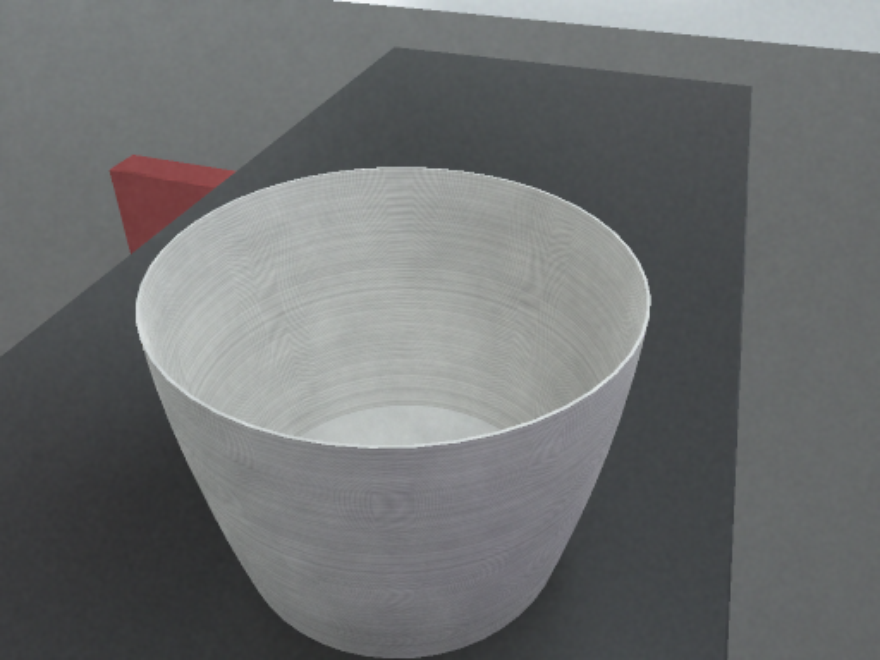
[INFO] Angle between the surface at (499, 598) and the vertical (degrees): 11
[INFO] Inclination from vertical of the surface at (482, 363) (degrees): 11
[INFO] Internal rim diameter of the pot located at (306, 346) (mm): 234
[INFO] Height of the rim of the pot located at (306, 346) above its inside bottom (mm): 166
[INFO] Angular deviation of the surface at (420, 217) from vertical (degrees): 5
